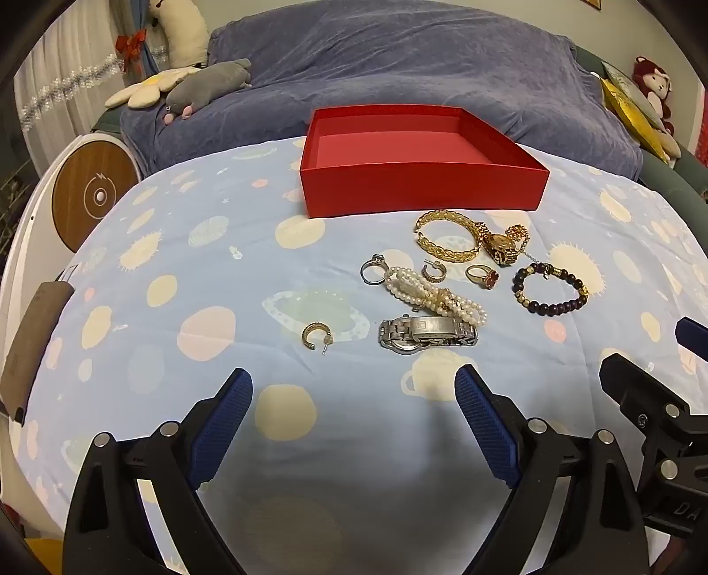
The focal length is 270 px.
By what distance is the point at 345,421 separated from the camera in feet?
0.431

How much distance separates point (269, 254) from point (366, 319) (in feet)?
0.330

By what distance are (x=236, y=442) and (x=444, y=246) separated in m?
0.197

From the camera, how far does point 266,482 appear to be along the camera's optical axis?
110 millimetres

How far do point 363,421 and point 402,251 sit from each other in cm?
12.9

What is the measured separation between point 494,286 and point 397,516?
0.525 feet

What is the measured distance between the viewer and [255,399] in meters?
0.140

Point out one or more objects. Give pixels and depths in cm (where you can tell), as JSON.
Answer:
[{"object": "pearl bracelet", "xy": [436, 297]}, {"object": "red box", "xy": [421, 177], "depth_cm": 21.1}, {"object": "gold bangle", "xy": [447, 235]}, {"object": "gold hoop earring", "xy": [315, 335]}, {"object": "gold watch", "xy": [498, 248], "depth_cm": 18.9}, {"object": "silver watch", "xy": [425, 332], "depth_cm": 14.3}]

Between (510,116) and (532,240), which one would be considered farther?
(510,116)

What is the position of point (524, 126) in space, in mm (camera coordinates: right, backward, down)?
(562, -653, -572)

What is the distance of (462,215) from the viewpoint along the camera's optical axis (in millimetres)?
220

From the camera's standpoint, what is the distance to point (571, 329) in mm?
152

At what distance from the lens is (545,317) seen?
0.160m

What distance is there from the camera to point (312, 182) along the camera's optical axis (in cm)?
20.9

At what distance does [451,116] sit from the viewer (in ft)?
1.170

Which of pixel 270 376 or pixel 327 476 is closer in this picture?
pixel 327 476

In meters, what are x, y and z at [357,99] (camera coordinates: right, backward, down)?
(0.006, -0.691, -0.616)

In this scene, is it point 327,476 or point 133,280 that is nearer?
point 327,476
